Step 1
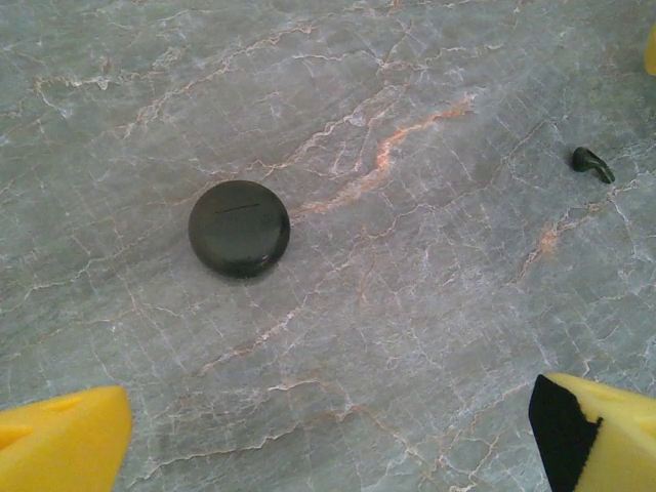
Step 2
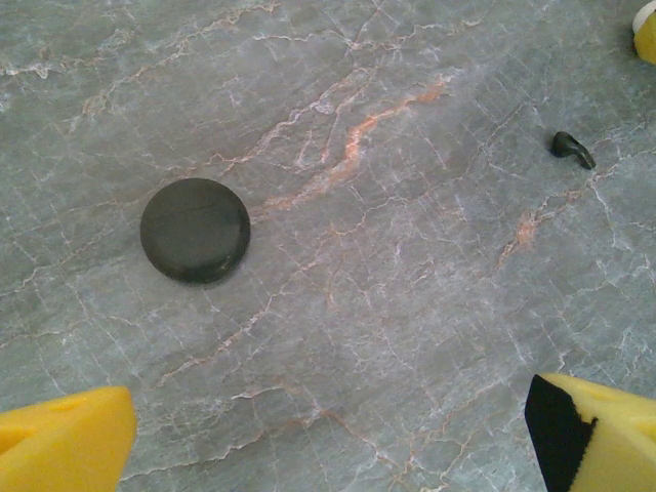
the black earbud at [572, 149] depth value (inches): 10
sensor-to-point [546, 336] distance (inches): 9
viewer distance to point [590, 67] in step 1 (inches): 11
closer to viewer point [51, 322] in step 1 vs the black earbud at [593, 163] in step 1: point [51, 322] in step 1
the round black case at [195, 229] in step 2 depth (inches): 7
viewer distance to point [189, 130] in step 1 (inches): 9
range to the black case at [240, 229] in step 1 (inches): 8
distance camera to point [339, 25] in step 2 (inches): 10
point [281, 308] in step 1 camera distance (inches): 8
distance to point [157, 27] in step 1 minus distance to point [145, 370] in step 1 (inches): 2
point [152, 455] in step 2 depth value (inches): 7
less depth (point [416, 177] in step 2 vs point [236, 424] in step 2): point [236, 424] in step 2
